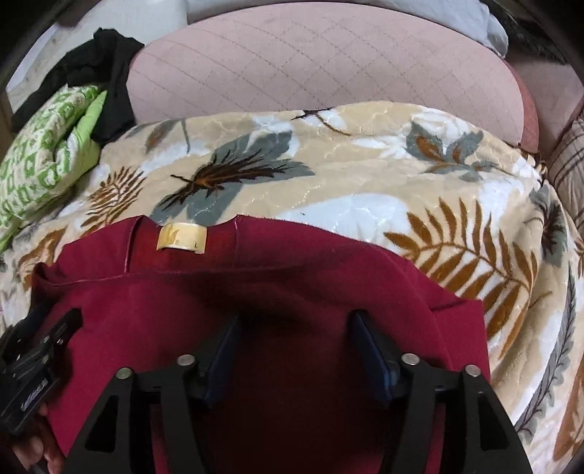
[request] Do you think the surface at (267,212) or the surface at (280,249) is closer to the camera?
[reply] Looking at the surface at (267,212) and the surface at (280,249), the camera sits closer to the surface at (280,249).
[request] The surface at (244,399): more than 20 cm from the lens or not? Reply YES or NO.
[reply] NO
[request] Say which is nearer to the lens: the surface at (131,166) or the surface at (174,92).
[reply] Between the surface at (131,166) and the surface at (174,92), the lens is nearest to the surface at (174,92).
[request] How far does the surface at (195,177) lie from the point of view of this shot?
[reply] The picture puts the surface at (195,177) at a depth of 20.5 cm.
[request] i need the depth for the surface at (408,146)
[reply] Looking through the camera, the surface at (408,146) is about 20.4 cm away.
